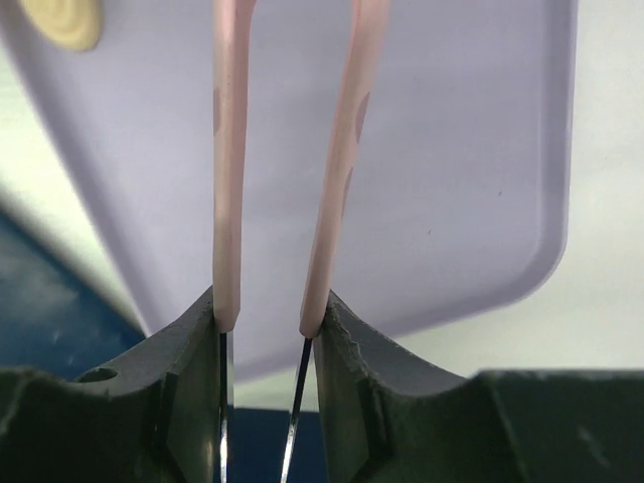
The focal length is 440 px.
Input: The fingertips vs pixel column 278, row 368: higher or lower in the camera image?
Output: In the camera image, the fingertips appear higher than pixel column 278, row 368.
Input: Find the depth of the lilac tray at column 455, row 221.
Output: I'd estimate 22 cm.
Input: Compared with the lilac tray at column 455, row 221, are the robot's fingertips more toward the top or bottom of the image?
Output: The robot's fingertips are nearer the bottom of the image than the lilac tray at column 455, row 221.
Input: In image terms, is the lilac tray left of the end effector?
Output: no
